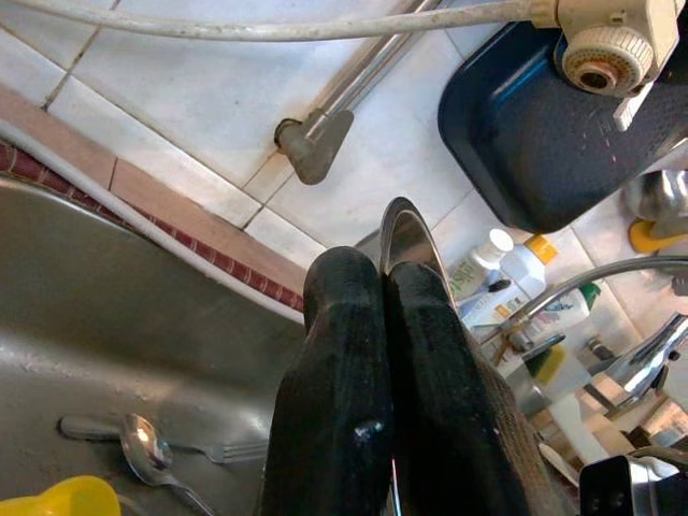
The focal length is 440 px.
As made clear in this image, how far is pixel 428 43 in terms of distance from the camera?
393 millimetres

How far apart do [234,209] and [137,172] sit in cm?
9.6

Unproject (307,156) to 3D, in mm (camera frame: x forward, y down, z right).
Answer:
(344, -82, -32)

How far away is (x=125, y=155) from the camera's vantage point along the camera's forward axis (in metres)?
0.359

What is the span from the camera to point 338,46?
0.364 m

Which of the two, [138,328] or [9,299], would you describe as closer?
[9,299]

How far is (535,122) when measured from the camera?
42.4 cm

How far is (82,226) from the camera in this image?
29.4 centimetres

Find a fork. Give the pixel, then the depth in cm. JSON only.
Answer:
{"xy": [231, 450], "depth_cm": 42.9}

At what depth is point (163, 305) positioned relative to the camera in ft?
1.169

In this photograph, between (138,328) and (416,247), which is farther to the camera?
(138,328)

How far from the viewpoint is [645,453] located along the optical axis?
22.4 centimetres

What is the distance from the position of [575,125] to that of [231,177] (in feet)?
1.144

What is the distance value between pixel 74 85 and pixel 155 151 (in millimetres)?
72

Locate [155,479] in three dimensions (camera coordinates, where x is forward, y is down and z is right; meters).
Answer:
(0.353, 0.182, -0.158)

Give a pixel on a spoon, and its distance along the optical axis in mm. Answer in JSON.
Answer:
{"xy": [145, 450], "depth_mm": 355}

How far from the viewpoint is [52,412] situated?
32.8 cm

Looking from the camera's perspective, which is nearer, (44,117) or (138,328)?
(44,117)

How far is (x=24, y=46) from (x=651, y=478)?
17.83 inches
